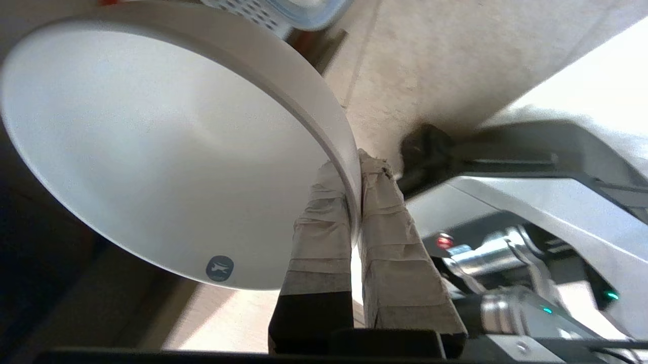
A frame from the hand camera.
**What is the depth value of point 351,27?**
61.5 centimeters

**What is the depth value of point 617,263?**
51.5 centimeters

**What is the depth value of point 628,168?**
54.5 centimeters

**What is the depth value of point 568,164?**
46.5 centimeters

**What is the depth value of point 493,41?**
56.2 centimeters

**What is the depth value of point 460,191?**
49.1 centimeters

